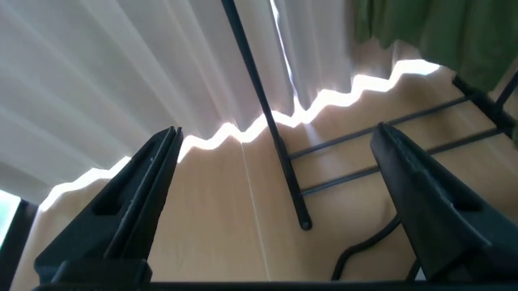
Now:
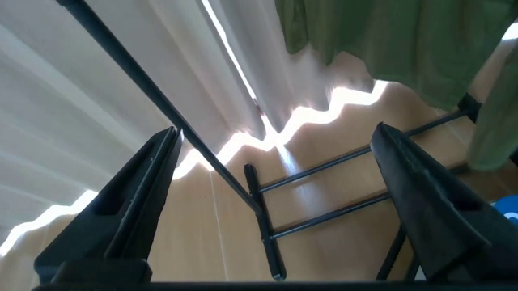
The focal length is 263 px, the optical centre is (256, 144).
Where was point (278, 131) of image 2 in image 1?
[305, 109]
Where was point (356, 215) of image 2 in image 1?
[373, 178]
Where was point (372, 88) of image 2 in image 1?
[389, 76]
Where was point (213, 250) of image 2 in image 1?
[245, 206]
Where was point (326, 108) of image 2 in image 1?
[349, 91]
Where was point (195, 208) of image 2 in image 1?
[228, 173]
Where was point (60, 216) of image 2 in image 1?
[98, 179]
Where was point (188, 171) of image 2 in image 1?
[221, 143]
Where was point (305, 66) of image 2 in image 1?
[336, 52]
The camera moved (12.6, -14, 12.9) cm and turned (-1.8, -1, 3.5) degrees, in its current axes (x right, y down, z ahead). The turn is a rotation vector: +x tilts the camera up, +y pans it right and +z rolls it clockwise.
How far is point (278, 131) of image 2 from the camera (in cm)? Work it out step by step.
Same point in image 1: (305, 109)
Lens distortion: small
Without the rotation = (305, 109) rotated by (1.8, 1, -3.5) degrees = (308, 97)
Parallax in y = 97 - 131 = -34 px
Pixels from centre = 97 - 144 = -47 px
Depth = (focal length · move down - pixels from centre · move ahead) / parallax = (263 · (-14) - (-47) · 12.9) / (-34) = (-3682 - (-606.3)) / (-34) = -3075.7 / (-34) = 90.5 cm
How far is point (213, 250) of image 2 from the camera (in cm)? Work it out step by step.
Same point in image 1: (245, 206)
Lens distortion: small
Without the rotation = (245, 206) rotated by (1.8, 1, -3.5) degrees = (253, 198)
Parallax in y = 198 - 250 = -52 px
Pixels from centre = 198 - 144 = 54 px
Depth = (focal length · move down - pixels from centre · move ahead) / parallax = (263 · (-14) - 54 · 12.9) / (-52) = (-3682 - 696.6) / (-52) = -4378.6 / (-52) = 84.2 cm
